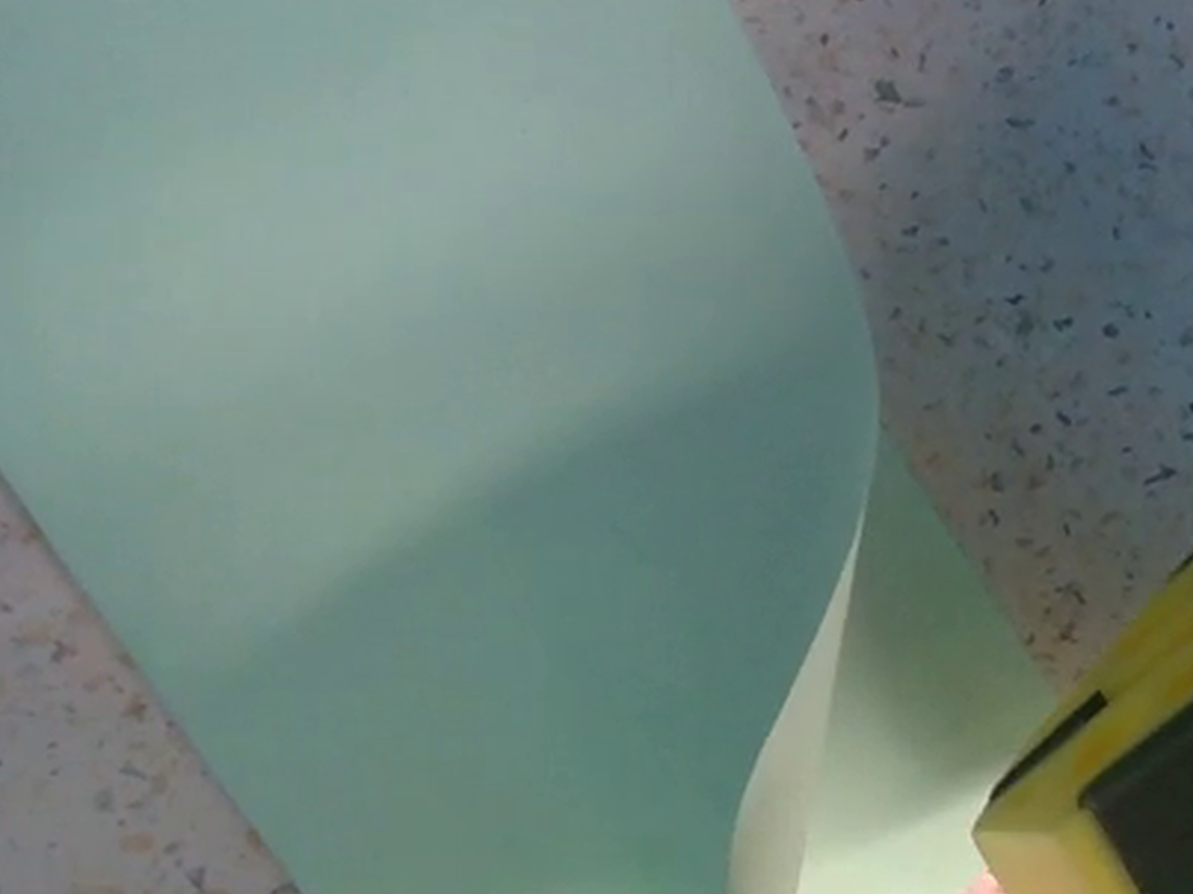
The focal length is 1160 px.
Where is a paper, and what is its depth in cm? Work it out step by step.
Pixel: (356, 247)
Edges: (59, 555), (753, 60)
Size in the image = sqrt((753 - 59)**2 + (555 - 60)**2) = 852 px
Physical size ~ 11.0 cm
Distance = focal length * physical size / size in the image = 1160 * 11.0 / 852 = 15.0 cm
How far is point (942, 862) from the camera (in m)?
0.157
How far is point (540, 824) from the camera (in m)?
0.144
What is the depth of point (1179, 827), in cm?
9.5
